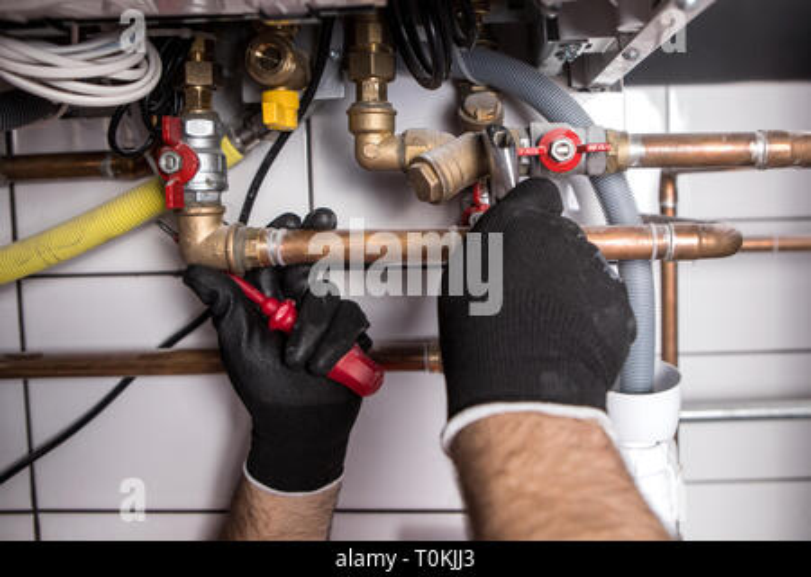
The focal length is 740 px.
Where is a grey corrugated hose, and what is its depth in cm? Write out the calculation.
Position in the image: (602, 186)
Edge pixels: (498, 53), (649, 388)
Size in the image = sqrt((649 - 498)**2 + (388 - 53)**2) = 367 px
Actual size ~ 25.5 cm
Depth = focal length * actual size / size in the image = 740 * 25.5 / 367 = 51.4 cm
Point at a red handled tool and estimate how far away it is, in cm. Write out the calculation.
Position in the image: (346, 365)
Edge pixels: (231, 276), (377, 388)
Size in the image = sqrt((377 - 231)**2 + (388 - 276)**2) = 184 px
Actual size ~ 12.4 cm
Depth = focal length * actual size / size in the image = 740 * 12.4 / 184 = 49.9 cm
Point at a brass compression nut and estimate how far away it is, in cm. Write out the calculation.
Position in the image: (276, 62)
Edge pixels: (249, 44), (307, 82)
Size in the image = sqrt((307 - 249)**2 + (82 - 44)**2) = 69 px
Actual size ~ 4.6 cm
Depth = focal length * actual size / size in the image = 740 * 4.6 / 69 = 49.3 cm
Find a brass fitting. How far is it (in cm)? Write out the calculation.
Position in the image: (410, 146)
Edge pixels: (352, 27), (453, 195)
Size in the image = sqrt((453 - 352)**2 + (195 - 27)**2) = 196 px
Actual size ~ 13.3 cm
Depth = focal length * actual size / size in the image = 740 * 13.3 / 196 = 50.2 cm
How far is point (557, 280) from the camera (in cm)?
41.0
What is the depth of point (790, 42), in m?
0.567
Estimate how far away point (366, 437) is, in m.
0.602
